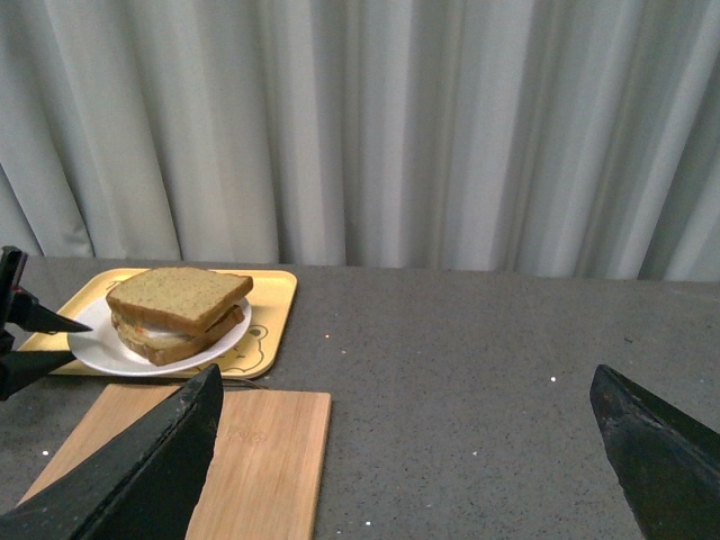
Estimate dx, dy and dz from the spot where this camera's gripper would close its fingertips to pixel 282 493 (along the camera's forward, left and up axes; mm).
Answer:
(254, 70, -151)

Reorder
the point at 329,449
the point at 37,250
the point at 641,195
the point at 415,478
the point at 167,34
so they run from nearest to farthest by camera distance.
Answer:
the point at 415,478, the point at 329,449, the point at 167,34, the point at 641,195, the point at 37,250

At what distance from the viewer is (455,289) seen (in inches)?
26.36

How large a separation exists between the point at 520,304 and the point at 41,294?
2.277 ft

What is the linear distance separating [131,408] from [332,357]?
8.57 inches

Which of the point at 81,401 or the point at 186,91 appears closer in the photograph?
the point at 81,401

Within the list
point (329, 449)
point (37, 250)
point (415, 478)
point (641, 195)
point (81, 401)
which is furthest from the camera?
point (37, 250)

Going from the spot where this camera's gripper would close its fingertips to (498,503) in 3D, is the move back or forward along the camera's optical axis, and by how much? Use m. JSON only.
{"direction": "forward", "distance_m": 0.271}

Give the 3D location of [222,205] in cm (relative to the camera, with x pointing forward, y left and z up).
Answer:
(67.6, 20.9, 10.6)

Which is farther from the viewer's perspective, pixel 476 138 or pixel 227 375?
pixel 476 138

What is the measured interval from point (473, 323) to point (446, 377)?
4.61 inches

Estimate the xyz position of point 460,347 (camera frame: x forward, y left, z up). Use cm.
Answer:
(54.9, -12.2, -8.7)

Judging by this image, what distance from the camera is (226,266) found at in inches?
28.43

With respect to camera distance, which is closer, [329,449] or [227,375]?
[329,449]

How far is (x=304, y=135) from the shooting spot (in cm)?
63.2

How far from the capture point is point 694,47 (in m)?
0.534

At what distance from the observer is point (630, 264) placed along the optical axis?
27.27 inches

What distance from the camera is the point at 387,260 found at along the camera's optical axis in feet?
2.424

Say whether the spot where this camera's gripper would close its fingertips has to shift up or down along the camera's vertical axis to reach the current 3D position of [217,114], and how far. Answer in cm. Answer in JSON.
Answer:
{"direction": "up", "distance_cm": 24.0}

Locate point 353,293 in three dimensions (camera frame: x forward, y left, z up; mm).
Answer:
(659, 10, -25)

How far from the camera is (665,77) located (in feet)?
1.879

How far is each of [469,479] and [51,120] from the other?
72.6cm

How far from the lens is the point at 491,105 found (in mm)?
600

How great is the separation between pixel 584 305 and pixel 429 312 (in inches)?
8.83

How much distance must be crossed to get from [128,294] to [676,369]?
2.068 feet

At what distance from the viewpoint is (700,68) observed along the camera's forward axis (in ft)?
1.776

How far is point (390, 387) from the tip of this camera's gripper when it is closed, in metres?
0.400
